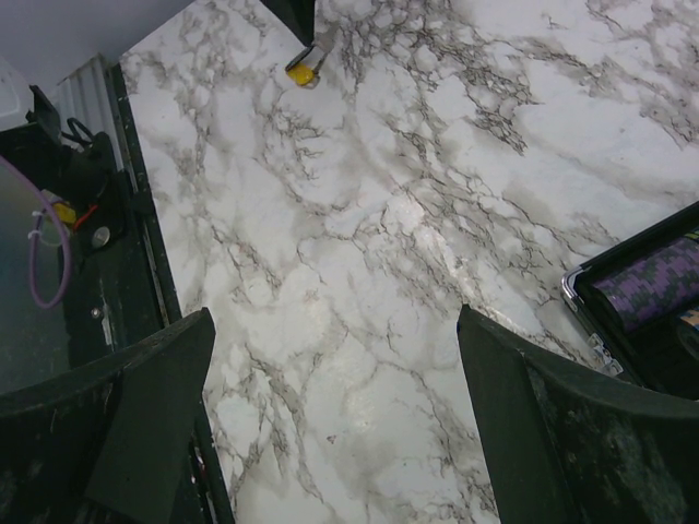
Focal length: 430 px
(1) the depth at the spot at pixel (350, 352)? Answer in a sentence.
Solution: The spot at pixel (350, 352) is at a depth of 37.9 cm.
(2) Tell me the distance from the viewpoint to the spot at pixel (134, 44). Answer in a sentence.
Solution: The spot at pixel (134, 44) is at a depth of 72.5 cm.
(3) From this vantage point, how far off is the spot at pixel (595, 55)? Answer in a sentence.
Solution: Looking through the camera, the spot at pixel (595, 55) is about 39.7 cm away.
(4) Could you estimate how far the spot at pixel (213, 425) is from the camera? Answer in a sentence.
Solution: The spot at pixel (213, 425) appears at a camera distance of 40.0 cm.
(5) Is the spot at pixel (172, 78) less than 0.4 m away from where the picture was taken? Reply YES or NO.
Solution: NO
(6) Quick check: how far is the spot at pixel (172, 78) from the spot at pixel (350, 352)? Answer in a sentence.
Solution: Measured in 3D, the distance from the spot at pixel (172, 78) to the spot at pixel (350, 352) is 49.9 cm.
